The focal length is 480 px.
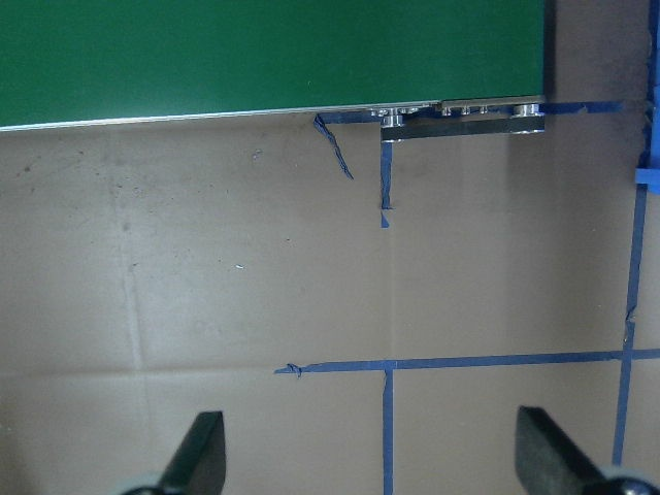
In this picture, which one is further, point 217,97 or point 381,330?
point 381,330

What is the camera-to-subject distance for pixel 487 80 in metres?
0.359

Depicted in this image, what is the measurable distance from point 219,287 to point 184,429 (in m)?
0.157

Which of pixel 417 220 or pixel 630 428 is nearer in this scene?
pixel 417 220

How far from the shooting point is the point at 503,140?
437 mm

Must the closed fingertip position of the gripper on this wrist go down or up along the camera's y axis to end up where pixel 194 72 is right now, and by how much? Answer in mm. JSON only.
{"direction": "up", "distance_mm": 188}

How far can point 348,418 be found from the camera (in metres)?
0.489

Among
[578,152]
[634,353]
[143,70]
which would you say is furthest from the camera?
[634,353]

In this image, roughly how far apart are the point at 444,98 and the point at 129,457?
1.517 ft

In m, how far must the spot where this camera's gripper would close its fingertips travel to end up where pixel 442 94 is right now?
0.273

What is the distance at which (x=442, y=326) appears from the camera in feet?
1.545

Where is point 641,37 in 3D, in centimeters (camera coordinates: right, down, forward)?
(27.4, -18.6, 42.1)

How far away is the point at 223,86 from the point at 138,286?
21.5 cm

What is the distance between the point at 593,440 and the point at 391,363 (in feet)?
0.754

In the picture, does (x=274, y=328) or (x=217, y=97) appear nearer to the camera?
(x=217, y=97)

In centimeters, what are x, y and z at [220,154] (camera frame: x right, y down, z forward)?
(-10.2, -8.5, 43.8)

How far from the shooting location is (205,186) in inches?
17.45

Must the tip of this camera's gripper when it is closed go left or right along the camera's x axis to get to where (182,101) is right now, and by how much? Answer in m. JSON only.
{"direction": "left", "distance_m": 0.124}

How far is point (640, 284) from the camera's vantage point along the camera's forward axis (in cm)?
46.4

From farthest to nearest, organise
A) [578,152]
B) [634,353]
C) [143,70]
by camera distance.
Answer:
1. [634,353]
2. [578,152]
3. [143,70]

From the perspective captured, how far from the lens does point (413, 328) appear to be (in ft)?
1.545

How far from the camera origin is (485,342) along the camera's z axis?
18.68 inches

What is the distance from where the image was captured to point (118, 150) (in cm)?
43.6

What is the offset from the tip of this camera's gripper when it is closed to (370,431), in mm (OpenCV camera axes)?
(28, 131, 332)

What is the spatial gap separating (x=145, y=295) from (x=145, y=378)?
0.285 ft

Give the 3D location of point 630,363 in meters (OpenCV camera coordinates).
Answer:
(0.300, 0.117, 0.480)

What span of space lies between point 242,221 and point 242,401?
184 mm
